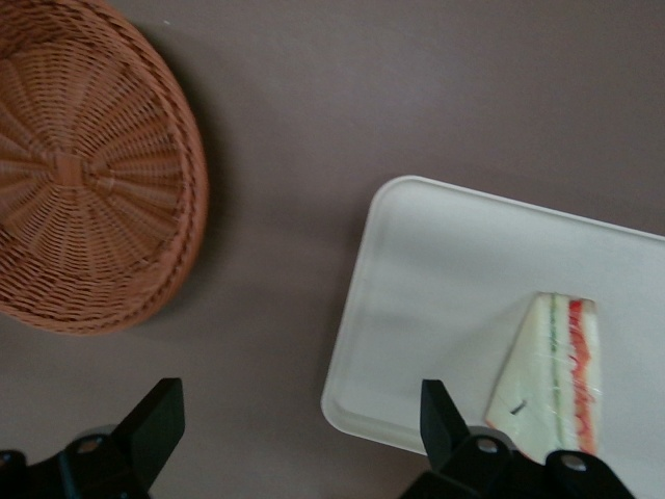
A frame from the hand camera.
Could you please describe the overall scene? The view looks down on a plain greyish-brown surface, with a round woven basket at the upper left and a white tray at the right. A wedge-shaped sandwich, apparently in clear wrapping, rests on the tray. Two black gripper fingers extend into view from the bottom edge.
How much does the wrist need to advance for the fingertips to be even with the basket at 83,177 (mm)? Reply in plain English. 223 millimetres from the fingertips.
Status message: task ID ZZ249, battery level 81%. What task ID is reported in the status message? The task ID is ZZ249.
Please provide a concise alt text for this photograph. A woven basket and a white tray holding a wrapped, wedge-shaped sandwich rest on a plain surface, with a black gripper at the lower edge.
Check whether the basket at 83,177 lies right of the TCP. No
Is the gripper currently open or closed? The gripper is open, as its two fingers are spread well apart.
